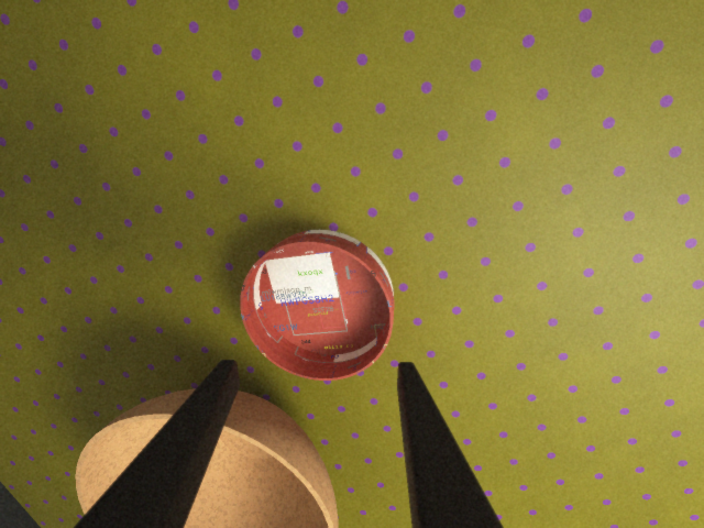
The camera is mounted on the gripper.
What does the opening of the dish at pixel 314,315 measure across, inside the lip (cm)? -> 8
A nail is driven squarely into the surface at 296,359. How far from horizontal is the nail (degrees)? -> 2
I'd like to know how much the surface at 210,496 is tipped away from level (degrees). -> 48
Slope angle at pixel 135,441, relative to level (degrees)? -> 56
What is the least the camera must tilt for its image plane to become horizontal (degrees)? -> 24
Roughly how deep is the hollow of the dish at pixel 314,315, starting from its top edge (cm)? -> 2
